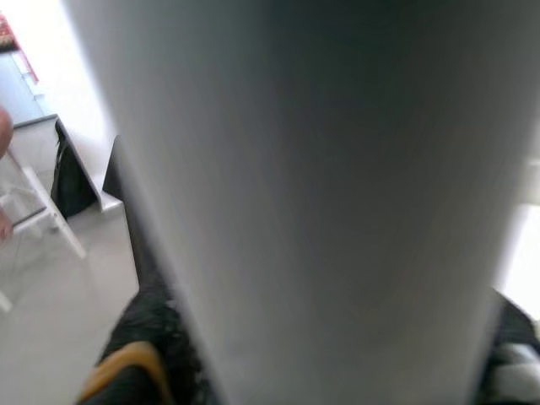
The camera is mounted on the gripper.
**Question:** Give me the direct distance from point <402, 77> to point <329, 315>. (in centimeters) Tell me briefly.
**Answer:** Straight line: 3.8cm.

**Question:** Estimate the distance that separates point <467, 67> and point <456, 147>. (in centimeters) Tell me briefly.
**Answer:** Just about 1.0cm.

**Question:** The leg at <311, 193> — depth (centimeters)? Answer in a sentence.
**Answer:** It's about 4.7cm away.

